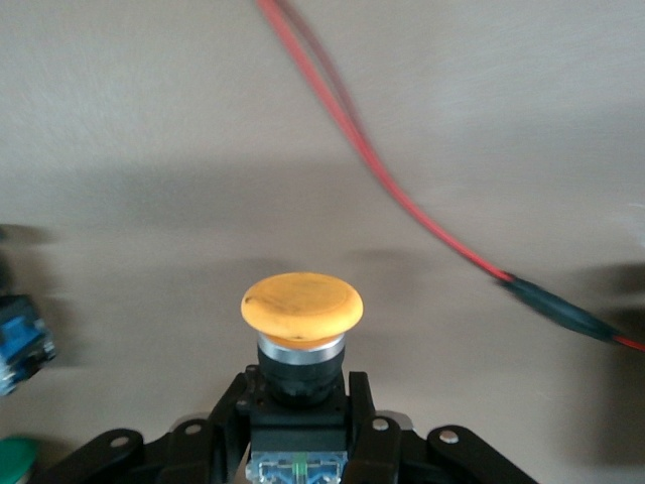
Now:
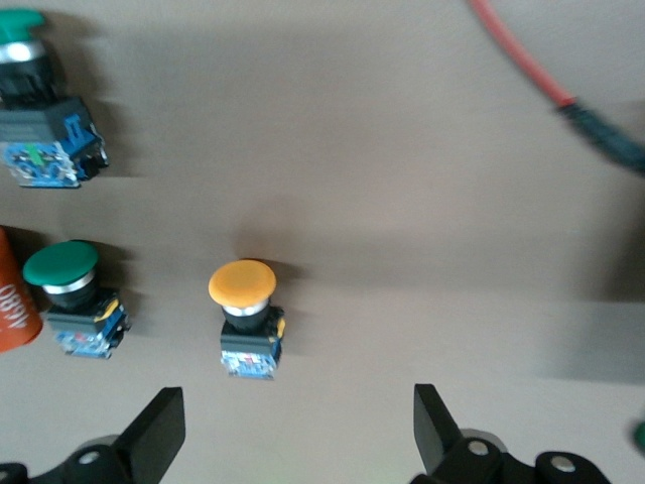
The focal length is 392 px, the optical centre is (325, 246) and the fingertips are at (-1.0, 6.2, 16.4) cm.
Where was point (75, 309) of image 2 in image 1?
out of view
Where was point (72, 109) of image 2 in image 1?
[16, 311]
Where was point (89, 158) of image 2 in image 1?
[29, 357]
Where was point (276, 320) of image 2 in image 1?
out of view
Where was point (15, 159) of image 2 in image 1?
out of view
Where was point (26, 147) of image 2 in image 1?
out of view
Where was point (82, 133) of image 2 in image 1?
[25, 332]
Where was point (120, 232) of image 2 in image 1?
[63, 423]
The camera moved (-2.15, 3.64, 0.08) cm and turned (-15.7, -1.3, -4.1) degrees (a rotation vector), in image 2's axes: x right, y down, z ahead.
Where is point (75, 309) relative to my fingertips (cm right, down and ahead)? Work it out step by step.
In image 1: out of view, so can't triangulate
Depth by eye ≈ 24.7 cm
Right of the camera ≈ -16.0 cm
Down from the camera ≈ 4.0 cm
Offset = (right, down, depth) - fingertips = (-16.0, 4.0, 24.7) - (-1.0, 6.2, 16.4) = (-15.0, -2.2, 8.3) cm
Between the fingers? no
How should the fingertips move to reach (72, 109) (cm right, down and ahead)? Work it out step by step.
In image 1: (16, 311)
Lens distortion: small
Corrected for the turn = (16, 311) rotated by (15.7, 1.3, 4.1) degrees = (30, 181)
Shift in y = 181 - 109 = 72 px
Pixels from centre = 181 - 246 = -65 px
Depth = (focal length · move down - pixels from centre · move ahead) / shift = (392 · 3.64 - (-65) · 0.08) / 72 = (1426.88 - (-5.2)) / 72 = 1432.08 / 72 = 19.9 cm
Right of the camera ≈ -13.0 cm
Down from the camera ≈ -7.1 cm
Offset = (right, down, depth) - fingertips = (-13.0, -7.1, 19.9) - (-1.0, 6.2, 16.4) = (-12.0, -13.3, 3.5) cm
Between the fingers? no
